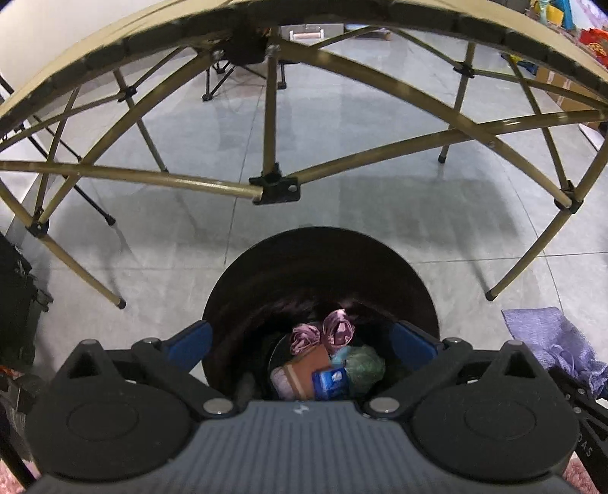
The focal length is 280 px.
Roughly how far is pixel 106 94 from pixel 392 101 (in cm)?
179.5

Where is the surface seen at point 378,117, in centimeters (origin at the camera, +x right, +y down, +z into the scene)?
(25.2, -45.9, 85.0)

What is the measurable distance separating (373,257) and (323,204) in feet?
1.273

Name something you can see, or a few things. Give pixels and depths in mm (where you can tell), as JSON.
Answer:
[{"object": "black round bin", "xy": [265, 266], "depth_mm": 314}, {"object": "blue handkerchief pack", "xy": [329, 384], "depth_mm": 371}, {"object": "black suitcase", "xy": [15, 296]}]

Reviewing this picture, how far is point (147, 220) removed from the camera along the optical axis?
0.683 metres

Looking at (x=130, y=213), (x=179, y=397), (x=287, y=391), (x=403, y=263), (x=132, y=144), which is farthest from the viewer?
(x=132, y=144)

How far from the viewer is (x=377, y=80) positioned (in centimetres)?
16.3

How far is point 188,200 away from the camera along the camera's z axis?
2.312ft

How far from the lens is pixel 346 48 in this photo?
4.138 ft

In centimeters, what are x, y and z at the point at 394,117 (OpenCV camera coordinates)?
(30.9, -46.5, 85.0)

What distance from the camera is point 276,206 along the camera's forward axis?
0.671 m

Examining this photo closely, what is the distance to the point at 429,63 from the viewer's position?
3.798 ft

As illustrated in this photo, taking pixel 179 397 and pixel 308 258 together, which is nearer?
pixel 179 397

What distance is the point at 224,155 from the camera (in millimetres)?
792

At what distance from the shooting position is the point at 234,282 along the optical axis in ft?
0.944

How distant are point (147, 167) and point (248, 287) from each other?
74.1 cm

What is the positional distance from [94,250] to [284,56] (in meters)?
0.774

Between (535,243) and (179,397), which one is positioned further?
(535,243)
